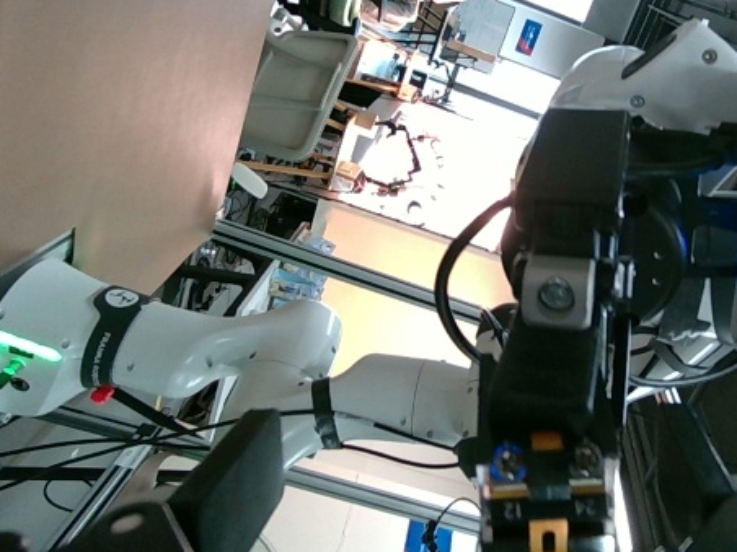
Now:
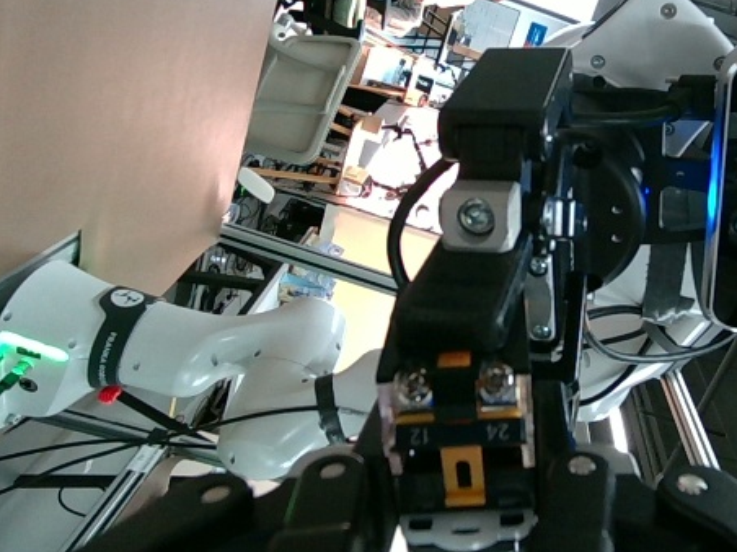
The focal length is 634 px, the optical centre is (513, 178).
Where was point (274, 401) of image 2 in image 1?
[270, 404]
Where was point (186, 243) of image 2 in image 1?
[180, 240]
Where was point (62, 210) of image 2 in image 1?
[57, 208]
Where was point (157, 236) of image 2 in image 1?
[151, 233]
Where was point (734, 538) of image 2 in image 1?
on the gripper
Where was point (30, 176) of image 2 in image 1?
[25, 174]
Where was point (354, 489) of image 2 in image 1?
on the gripper
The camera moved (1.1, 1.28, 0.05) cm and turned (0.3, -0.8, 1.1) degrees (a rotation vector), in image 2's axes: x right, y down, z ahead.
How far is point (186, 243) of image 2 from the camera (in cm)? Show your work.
In image 1: (180, 240)
Lens distortion: small
Without the rotation = (180, 240) rotated by (-0.3, 0.8, -1.1) degrees = (192, 249)
Parallax in x = 192 - 186 = 6 px, too small to triangulate
Depth ≈ 132.5 cm
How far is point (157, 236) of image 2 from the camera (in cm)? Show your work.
In image 1: (151, 233)
Lens distortion: small
Without the rotation = (151, 233) rotated by (-0.3, 0.8, -1.1) degrees = (164, 243)
Parallax in x = 164 - 157 = 7 px, too small to triangulate
Depth ≈ 116.2 cm
